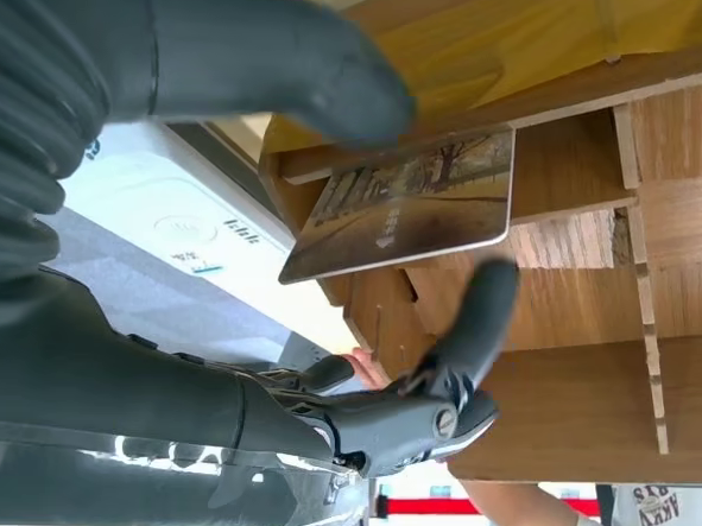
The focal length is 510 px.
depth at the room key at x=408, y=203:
118 mm.
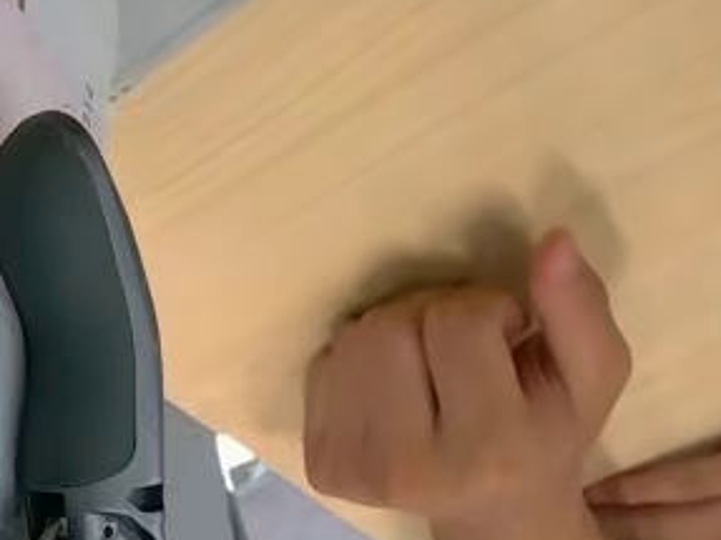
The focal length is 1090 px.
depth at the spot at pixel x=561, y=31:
307 mm.
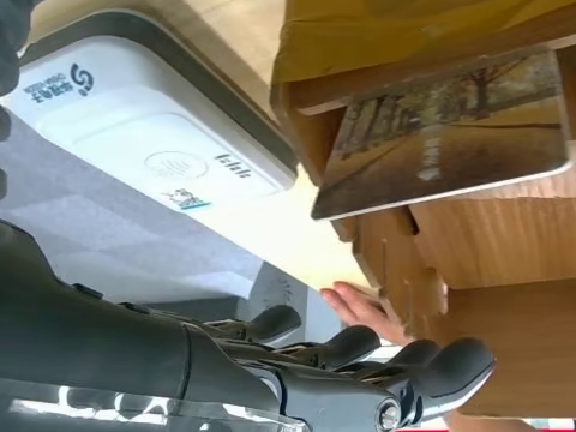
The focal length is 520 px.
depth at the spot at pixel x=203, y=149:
248 mm.
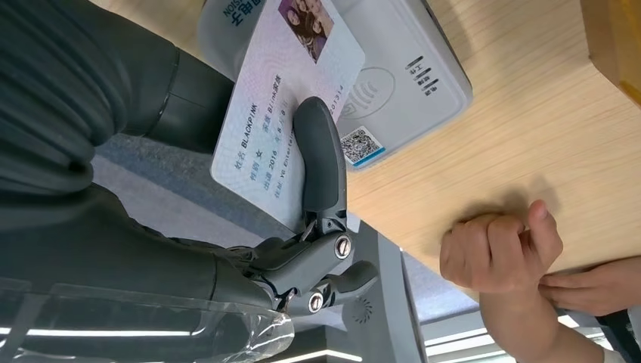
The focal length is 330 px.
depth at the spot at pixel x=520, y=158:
252 mm.
